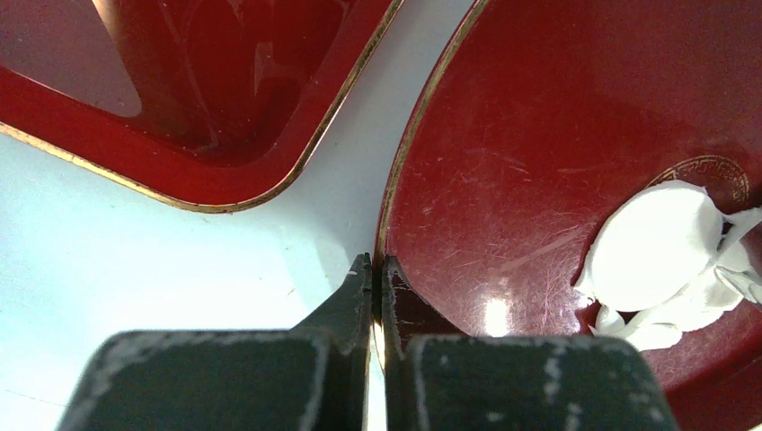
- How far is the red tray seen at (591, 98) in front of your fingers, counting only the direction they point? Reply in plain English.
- The red tray seen at (591, 98) lies ahead of the gripper tips, along the gripper axis, by 4.5cm.
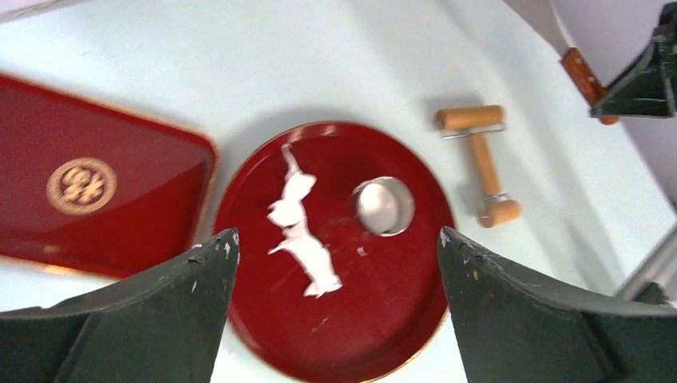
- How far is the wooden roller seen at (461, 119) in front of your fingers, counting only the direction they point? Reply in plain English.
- The wooden roller seen at (461, 119) lies ahead of the gripper tips, along the gripper axis, by 30.4cm.
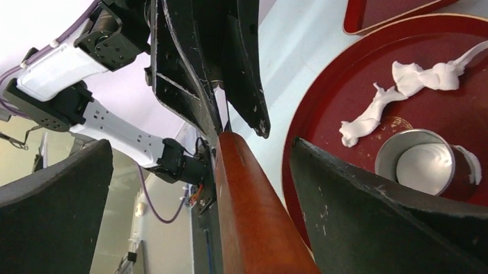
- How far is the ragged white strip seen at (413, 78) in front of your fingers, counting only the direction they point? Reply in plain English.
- The ragged white strip seen at (413, 78) lies ahead of the gripper tips, along the gripper axis, by 15.4cm.
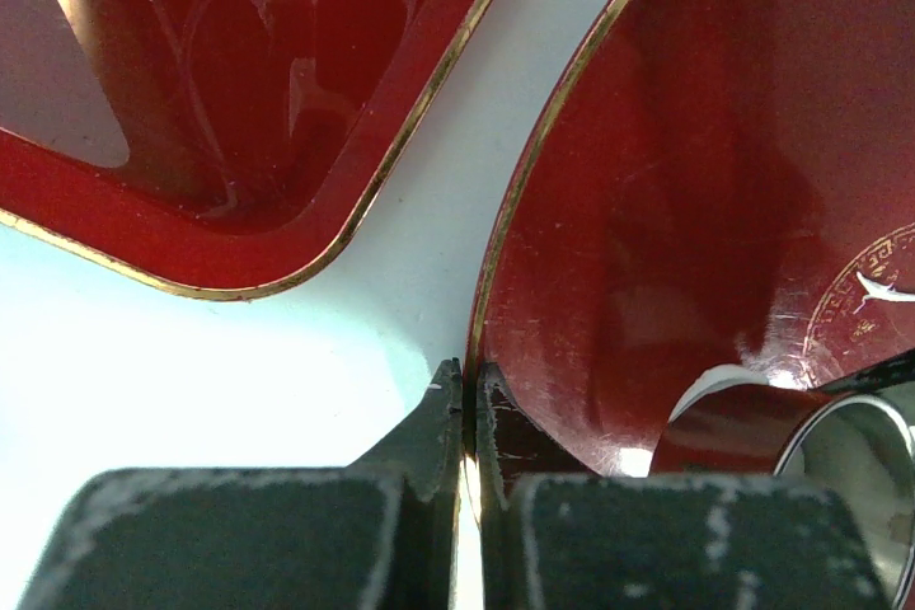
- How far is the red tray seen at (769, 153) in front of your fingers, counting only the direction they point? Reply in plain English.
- The red tray seen at (769, 153) lies ahead of the gripper tips, along the gripper axis, by 4.0cm.
